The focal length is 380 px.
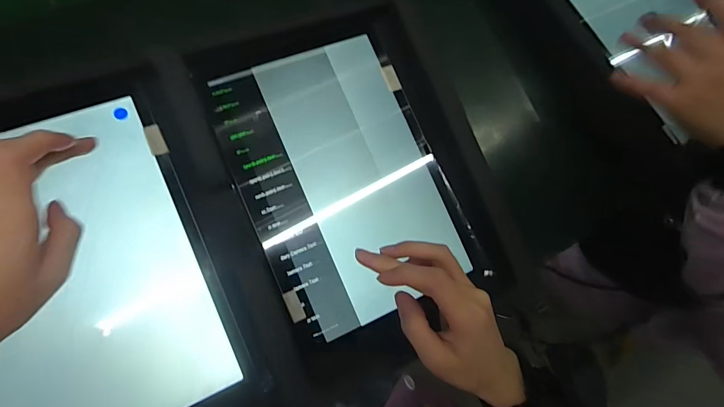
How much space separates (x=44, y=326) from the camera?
0.269 meters

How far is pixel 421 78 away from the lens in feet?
1.122

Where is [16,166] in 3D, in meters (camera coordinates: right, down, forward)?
(-0.188, -0.020, 0.205)

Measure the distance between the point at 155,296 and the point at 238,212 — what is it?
9.5 cm

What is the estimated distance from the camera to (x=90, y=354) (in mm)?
277

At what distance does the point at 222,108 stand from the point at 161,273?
143 mm

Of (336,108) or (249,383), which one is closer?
(249,383)

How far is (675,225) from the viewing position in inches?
14.72

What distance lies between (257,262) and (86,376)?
0.143 m

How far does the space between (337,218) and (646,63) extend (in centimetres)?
30.9

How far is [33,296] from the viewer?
0.712 feet

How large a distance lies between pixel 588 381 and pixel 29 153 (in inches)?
14.92

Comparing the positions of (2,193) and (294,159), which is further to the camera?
(294,159)

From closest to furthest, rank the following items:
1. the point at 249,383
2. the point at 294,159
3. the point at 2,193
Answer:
the point at 2,193, the point at 249,383, the point at 294,159

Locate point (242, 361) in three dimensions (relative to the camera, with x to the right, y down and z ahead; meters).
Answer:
(-0.089, 0.118, 0.282)

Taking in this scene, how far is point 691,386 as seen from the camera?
0.449m

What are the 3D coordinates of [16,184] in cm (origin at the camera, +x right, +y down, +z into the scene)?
(-18.7, -1.0, 20.4)

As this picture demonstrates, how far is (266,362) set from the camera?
0.285 meters

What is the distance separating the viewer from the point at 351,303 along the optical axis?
309mm

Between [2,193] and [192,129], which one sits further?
[192,129]

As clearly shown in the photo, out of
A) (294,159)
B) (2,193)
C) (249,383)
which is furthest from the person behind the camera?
(294,159)

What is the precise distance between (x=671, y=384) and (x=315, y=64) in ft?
1.857

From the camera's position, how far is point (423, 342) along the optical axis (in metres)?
0.258
